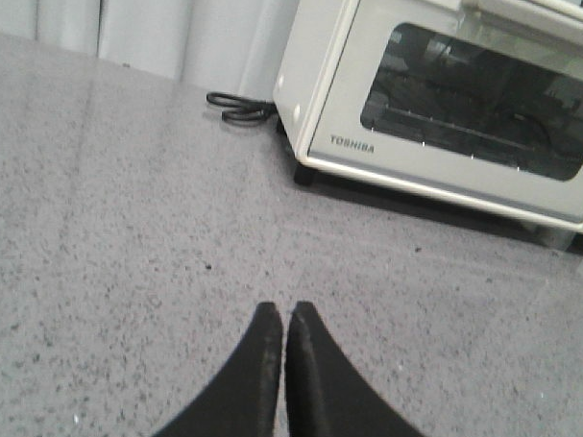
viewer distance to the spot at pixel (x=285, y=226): 354 mm.
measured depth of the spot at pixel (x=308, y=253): 329 mm.
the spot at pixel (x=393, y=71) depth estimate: 377 mm.
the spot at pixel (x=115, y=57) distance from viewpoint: 614 mm.
